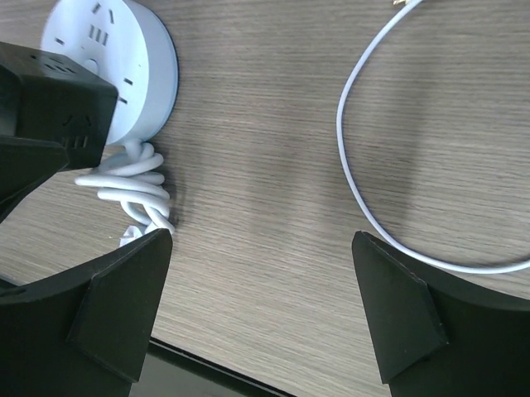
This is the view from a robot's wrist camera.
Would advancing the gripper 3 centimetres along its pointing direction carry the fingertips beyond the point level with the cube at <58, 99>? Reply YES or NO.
NO.
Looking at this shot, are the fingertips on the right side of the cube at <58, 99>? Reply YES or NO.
YES.
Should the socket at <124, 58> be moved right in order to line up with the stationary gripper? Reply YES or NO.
YES.
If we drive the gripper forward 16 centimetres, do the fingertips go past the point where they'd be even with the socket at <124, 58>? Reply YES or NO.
YES.
